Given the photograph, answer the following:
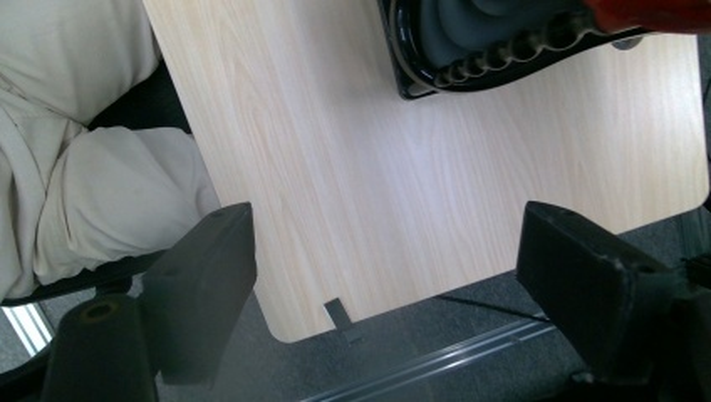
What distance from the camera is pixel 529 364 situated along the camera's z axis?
1293mm

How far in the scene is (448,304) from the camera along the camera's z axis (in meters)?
1.219

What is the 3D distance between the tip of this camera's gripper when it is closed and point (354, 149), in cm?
31.5

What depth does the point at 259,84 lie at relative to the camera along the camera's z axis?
0.397m

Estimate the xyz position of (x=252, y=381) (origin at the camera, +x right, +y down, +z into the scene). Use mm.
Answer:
(-344, 610, 1226)

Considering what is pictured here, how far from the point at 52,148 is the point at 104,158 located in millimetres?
66

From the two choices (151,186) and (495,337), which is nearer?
(151,186)

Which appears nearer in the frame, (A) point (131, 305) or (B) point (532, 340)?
(A) point (131, 305)

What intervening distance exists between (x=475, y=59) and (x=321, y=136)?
0.683 feet

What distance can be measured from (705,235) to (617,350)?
161.2cm

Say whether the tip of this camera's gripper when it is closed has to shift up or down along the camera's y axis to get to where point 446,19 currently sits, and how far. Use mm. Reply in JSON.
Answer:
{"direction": "up", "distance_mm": 154}

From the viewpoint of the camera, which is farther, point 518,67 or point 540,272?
point 518,67

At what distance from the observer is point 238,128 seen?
0.404 meters

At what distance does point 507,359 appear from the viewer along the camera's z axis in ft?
4.210

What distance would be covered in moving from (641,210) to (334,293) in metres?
0.414

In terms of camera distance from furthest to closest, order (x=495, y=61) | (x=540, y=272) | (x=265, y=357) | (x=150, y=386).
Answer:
(x=265, y=357) → (x=495, y=61) → (x=540, y=272) → (x=150, y=386)

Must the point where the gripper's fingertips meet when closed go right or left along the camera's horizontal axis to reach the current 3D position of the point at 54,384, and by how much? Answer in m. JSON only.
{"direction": "left", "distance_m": 0.050}

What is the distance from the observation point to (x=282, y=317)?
454 mm

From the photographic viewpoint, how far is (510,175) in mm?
445

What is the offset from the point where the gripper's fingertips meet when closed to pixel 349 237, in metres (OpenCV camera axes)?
(-0.014, 0.035, 0.328)

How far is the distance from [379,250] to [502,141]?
0.198 m

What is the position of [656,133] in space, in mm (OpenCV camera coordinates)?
(379, -86, 452)

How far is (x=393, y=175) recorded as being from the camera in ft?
1.412

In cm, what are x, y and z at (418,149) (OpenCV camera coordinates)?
(7.5, -6.0, 42.7)

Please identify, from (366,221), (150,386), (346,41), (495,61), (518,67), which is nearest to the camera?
(150,386)

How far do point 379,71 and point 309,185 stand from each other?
0.151m

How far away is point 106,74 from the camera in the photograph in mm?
482
